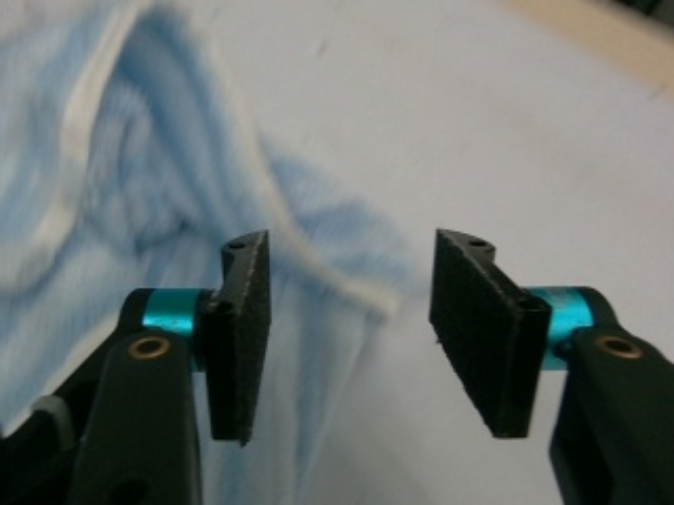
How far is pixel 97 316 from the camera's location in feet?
0.404

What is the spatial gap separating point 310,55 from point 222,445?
16.8 cm

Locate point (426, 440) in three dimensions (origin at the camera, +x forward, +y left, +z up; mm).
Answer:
(131, -25, -53)

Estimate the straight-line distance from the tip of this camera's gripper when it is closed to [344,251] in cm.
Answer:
4.8

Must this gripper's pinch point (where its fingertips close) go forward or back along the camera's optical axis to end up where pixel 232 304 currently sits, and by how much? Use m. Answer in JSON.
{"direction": "back", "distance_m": 0.040}

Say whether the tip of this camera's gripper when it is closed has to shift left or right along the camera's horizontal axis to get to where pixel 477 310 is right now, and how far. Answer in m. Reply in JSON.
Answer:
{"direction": "right", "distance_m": 0.025}

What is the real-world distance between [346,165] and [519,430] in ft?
0.399

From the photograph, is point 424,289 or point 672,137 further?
point 672,137

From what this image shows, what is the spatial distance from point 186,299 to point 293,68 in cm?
15.8

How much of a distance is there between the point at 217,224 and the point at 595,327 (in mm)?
108

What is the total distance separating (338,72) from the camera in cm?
20.6

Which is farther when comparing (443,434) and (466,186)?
(466,186)

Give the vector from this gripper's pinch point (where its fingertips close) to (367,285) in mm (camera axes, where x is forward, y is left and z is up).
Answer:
(41, -9, -4)

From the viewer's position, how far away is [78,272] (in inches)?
5.06

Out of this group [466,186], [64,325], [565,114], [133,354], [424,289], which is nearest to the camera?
[133,354]

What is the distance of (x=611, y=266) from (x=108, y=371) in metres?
0.163

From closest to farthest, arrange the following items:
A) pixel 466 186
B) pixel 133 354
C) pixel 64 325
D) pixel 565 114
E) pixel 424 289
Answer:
1. pixel 133 354
2. pixel 64 325
3. pixel 424 289
4. pixel 466 186
5. pixel 565 114

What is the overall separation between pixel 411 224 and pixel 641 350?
0.102 meters

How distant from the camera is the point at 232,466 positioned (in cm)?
12.4

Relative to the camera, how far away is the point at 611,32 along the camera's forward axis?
23.1cm

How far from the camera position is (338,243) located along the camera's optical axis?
0.161 m

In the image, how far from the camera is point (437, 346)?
14.5cm

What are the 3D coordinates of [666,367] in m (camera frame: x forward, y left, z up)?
(0.066, -0.045, -0.016)

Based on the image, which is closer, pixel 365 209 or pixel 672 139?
pixel 365 209

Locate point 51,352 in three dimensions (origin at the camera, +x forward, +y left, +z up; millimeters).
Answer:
(114, 75, -26)

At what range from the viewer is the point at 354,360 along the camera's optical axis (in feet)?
0.462

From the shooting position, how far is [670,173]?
186 millimetres
